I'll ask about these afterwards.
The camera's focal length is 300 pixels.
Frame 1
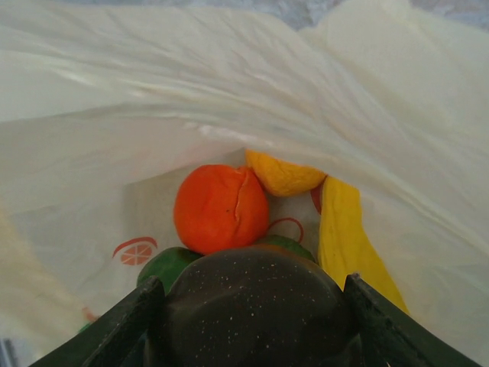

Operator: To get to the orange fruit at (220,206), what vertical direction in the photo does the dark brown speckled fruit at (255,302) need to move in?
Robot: up
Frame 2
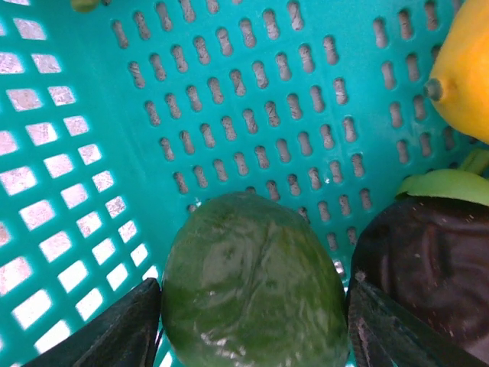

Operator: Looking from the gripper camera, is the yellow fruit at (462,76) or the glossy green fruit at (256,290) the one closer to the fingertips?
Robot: the glossy green fruit
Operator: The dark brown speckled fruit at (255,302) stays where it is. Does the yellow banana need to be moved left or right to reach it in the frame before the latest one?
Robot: left
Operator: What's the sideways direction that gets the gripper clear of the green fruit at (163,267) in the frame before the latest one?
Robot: right
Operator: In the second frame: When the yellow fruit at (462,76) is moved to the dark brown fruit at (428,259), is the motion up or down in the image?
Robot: down
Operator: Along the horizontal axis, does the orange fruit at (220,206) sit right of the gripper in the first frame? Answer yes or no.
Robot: no
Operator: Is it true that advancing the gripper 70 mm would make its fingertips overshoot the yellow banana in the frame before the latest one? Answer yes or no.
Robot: no
